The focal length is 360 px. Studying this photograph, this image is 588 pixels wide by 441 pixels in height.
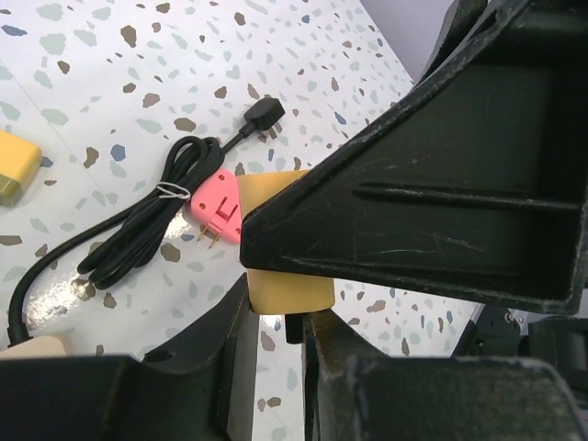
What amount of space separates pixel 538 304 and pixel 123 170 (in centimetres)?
31.6

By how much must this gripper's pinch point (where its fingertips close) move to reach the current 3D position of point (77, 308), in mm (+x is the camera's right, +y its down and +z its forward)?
(-157, 38, 115)

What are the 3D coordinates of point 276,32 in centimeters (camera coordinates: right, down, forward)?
(-3.1, -24.5, 45.7)

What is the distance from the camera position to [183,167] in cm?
32.4

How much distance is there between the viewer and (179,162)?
327 millimetres

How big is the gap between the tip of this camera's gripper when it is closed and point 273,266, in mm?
51

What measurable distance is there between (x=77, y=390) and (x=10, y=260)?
0.287 meters

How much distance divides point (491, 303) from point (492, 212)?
0.073 feet

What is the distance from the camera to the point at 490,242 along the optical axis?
0.294ft

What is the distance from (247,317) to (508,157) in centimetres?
8.4

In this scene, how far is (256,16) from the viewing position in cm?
44.8

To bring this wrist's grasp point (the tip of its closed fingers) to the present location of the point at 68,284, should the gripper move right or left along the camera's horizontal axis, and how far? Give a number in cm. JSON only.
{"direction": "left", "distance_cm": 16.4}

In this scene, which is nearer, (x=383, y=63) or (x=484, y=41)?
(x=484, y=41)

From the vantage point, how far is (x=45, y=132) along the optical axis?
28.5 cm

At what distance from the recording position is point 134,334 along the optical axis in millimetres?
278

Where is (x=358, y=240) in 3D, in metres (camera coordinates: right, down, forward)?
(0.015, 0.004, 0.094)

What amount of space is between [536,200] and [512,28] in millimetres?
38

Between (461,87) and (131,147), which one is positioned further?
(131,147)

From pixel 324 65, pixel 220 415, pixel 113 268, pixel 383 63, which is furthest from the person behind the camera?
pixel 383 63

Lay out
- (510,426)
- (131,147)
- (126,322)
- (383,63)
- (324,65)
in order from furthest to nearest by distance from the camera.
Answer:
1. (383,63)
2. (324,65)
3. (131,147)
4. (126,322)
5. (510,426)

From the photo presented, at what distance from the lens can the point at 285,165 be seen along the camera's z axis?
0.404m

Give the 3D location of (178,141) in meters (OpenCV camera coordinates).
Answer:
(-0.113, -0.076, 0.331)

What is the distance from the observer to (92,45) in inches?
12.83

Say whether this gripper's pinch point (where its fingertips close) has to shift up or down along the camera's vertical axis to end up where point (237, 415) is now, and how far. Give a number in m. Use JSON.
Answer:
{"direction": "down", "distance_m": 0.026}

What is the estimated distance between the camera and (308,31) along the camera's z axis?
492 mm

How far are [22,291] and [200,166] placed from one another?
158mm
